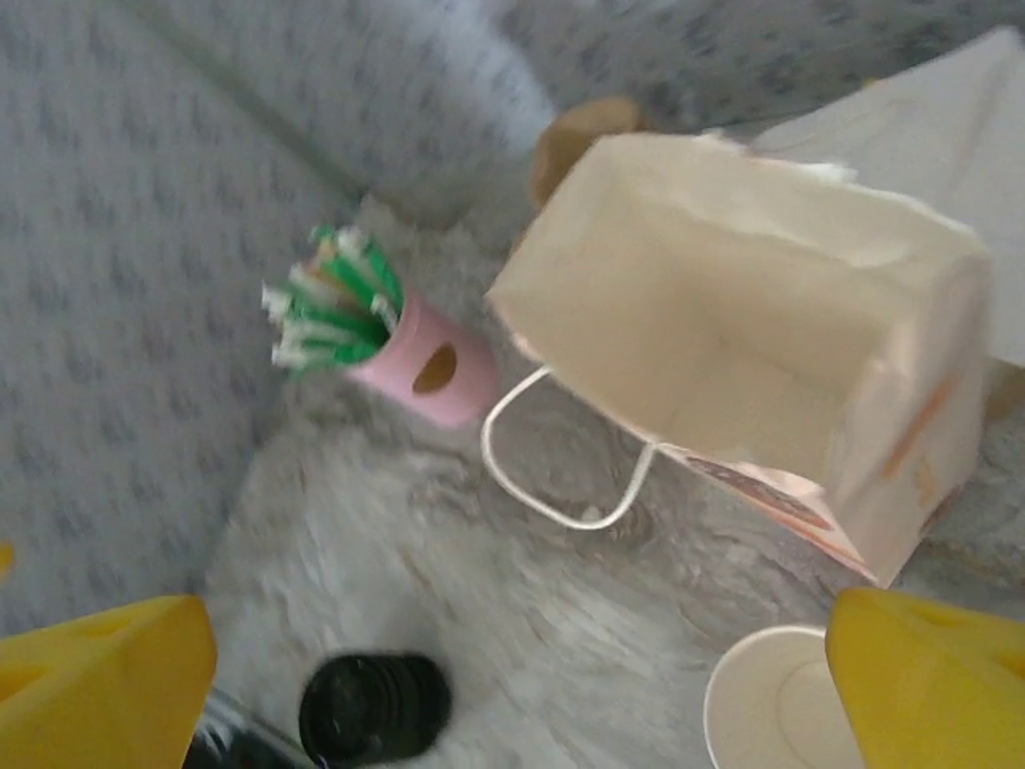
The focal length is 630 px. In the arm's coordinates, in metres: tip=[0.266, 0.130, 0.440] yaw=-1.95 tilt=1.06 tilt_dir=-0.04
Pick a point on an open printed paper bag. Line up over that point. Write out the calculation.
Open printed paper bag: pixel (753, 337)
Going straight down, the gripper lands at: (822, 700)
Offset right in the picture ~ 0.004 m
Offset up in the picture ~ 0.261 m
Picture right, in the arm's axes = (cos(yaw), sin(yaw)) = (cos(-1.95), sin(-1.95)) = (-0.370, -0.929)
Picture up, in the arm's axes = (-sin(yaw), cos(yaw)) = (0.929, -0.370)
Move = offset right * picture right + offset up * picture up = 0.004 * (-0.370, -0.929) + 0.261 * (0.929, -0.370) = (0.241, -0.100) m
Target = tip + move = (0.266, 0.130) + (0.241, -0.100) = (0.507, 0.030) m
Distance to move = sqrt(0.241**2 + (-0.100)**2) = 0.261 m
Lined up already (within 0.02 m)? 0.261 >= 0.02, so no
